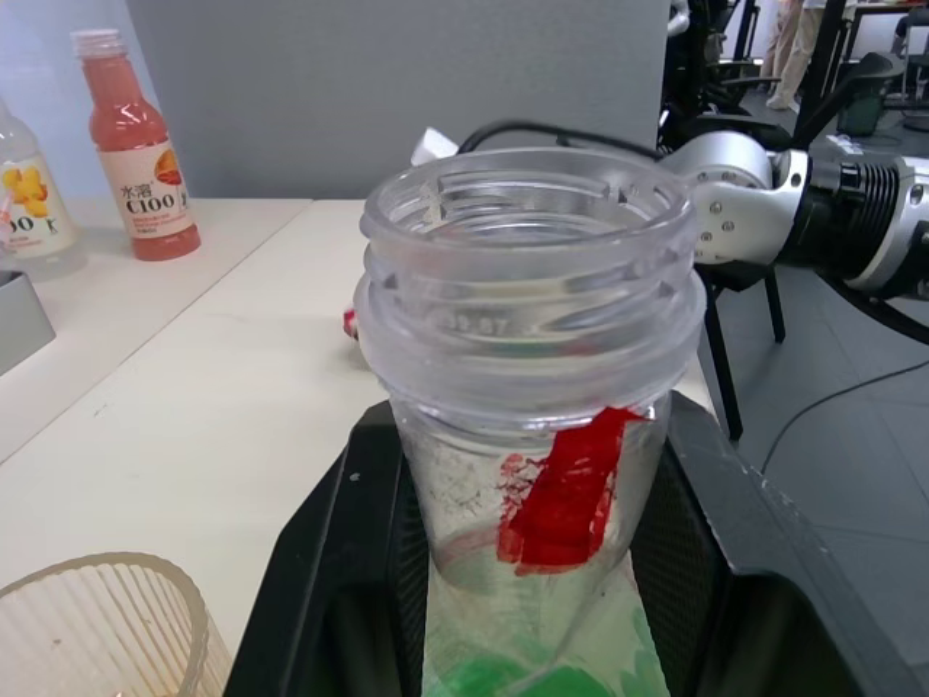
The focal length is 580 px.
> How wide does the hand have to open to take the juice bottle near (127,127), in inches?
My estimate is 2.4 inches.
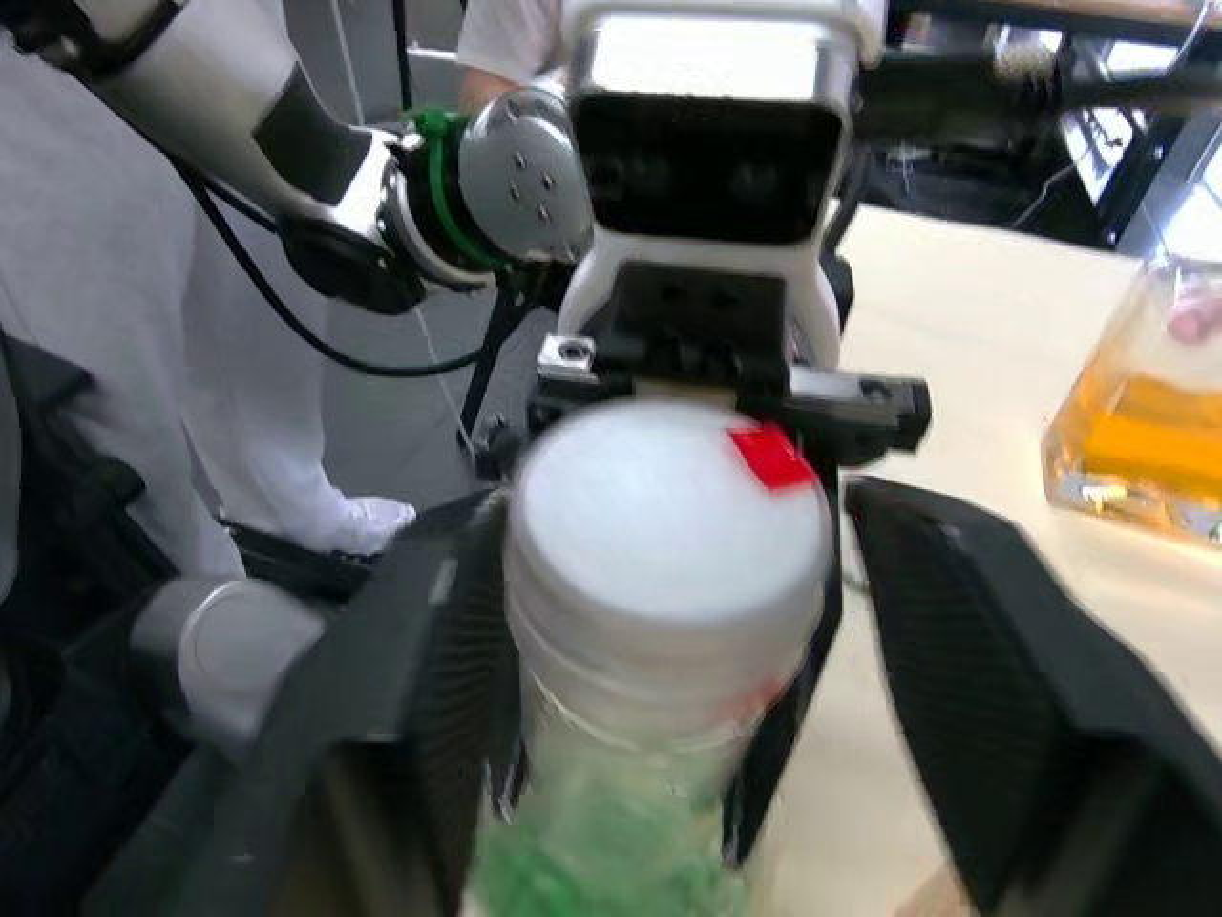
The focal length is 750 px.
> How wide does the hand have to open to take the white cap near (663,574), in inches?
My estimate is 1.5 inches.
